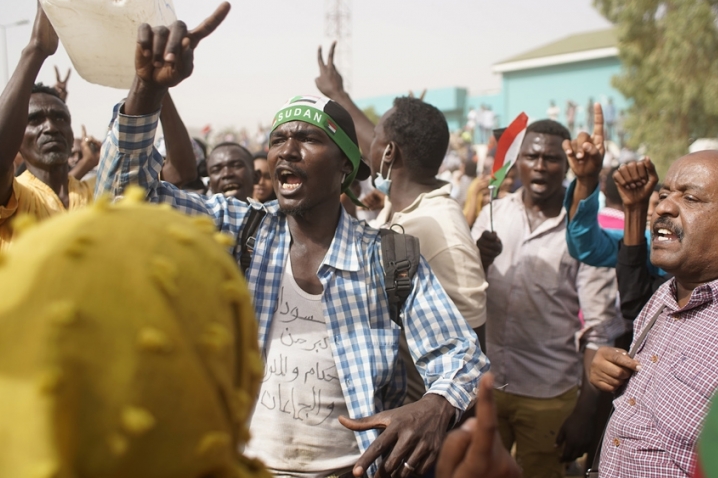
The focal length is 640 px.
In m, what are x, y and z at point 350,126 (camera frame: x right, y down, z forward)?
(-0.04, -0.47, 2.69)

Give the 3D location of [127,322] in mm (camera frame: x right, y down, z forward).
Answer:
(-264, 95, 730)

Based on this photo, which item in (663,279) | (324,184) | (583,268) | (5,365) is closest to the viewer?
(5,365)

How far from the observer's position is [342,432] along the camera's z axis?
7.35 ft

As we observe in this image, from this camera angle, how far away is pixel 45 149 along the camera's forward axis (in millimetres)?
3465

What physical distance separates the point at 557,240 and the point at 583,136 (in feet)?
3.24

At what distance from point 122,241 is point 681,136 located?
73.5 feet

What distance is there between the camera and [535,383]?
3.84 m

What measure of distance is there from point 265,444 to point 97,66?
162cm

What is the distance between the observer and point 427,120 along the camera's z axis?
11.7 ft

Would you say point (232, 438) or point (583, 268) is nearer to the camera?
point (232, 438)

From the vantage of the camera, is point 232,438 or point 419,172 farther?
point 419,172

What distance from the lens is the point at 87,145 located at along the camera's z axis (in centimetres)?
589

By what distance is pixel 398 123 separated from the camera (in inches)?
140

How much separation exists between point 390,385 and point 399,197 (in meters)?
1.32

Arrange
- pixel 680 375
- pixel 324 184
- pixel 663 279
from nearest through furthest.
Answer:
pixel 680 375 < pixel 324 184 < pixel 663 279

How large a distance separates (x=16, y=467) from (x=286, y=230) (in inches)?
73.4

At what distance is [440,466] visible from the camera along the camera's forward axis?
1088 mm

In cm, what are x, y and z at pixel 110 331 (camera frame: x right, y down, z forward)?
(-28, 10, 72)

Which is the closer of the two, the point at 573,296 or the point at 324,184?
the point at 324,184

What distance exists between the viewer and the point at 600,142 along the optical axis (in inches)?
125

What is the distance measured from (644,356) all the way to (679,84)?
2025 cm

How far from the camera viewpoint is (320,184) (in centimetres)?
252
